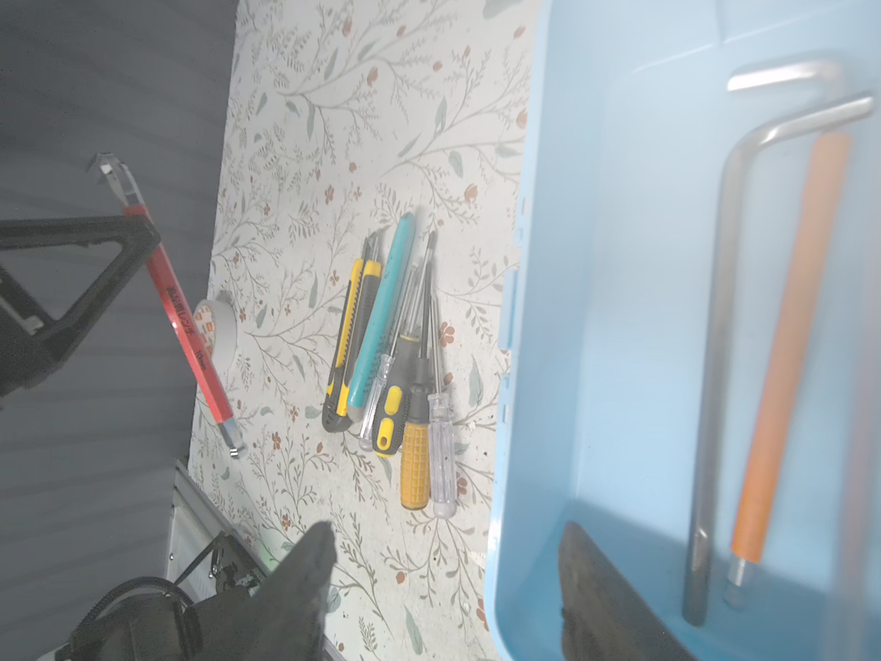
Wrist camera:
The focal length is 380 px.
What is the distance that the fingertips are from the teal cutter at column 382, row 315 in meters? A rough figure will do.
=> About 0.20 m.
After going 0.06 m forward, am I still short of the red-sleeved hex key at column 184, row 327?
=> yep
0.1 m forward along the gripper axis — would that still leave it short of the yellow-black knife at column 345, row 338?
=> yep
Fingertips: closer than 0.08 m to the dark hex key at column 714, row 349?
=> nope
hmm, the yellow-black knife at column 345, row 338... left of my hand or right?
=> I'm going with left.
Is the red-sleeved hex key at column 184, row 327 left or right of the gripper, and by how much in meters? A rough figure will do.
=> 0.15 m left, roughly.
